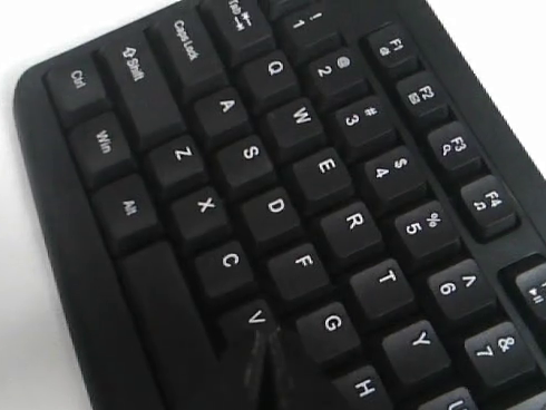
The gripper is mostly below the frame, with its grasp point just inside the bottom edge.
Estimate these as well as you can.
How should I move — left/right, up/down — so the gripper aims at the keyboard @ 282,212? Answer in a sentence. The offset is 0.6 cm to the right and 2.6 cm up.
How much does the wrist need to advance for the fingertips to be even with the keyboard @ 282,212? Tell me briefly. Approximately 5.4 cm.
